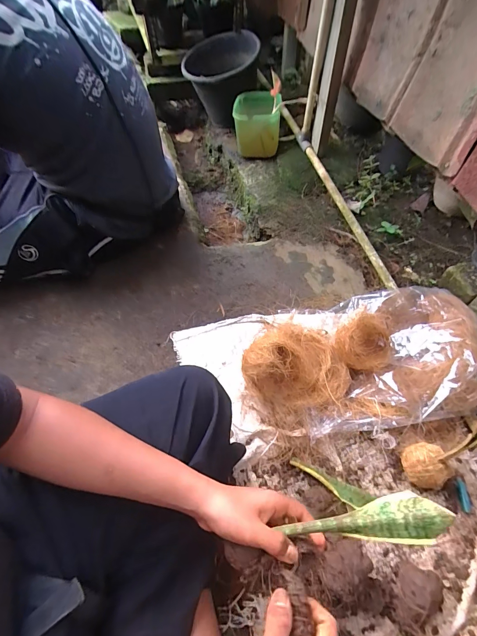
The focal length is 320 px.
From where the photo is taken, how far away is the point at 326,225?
976mm

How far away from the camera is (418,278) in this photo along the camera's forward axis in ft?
2.842

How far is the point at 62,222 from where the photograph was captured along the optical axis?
740mm

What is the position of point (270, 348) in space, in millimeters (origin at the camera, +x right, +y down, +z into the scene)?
(61, 57, 610)

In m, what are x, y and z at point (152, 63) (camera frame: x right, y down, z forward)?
(-0.296, -0.877, 1.104)

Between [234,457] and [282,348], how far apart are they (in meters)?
0.214

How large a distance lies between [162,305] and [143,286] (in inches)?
3.12

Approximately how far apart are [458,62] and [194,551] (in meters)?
0.962

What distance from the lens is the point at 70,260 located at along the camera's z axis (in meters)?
0.777

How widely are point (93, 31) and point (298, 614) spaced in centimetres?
87.5

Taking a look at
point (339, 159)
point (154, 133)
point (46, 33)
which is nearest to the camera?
point (46, 33)

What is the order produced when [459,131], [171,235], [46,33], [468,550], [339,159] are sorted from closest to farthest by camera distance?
[46,33]
[468,550]
[459,131]
[171,235]
[339,159]

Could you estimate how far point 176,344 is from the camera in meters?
0.761

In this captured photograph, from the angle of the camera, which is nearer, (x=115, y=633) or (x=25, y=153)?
(x=115, y=633)

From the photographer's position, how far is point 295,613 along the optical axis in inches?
12.39

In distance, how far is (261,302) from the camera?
32.12 inches

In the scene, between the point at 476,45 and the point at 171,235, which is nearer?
the point at 476,45

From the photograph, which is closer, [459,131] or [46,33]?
[46,33]

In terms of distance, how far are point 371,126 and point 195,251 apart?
78.2 cm

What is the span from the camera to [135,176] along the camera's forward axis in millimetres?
755

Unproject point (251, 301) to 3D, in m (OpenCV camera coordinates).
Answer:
(0.034, -0.042, 0.820)

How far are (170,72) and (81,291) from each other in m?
0.991

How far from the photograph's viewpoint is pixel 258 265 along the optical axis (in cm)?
89.2
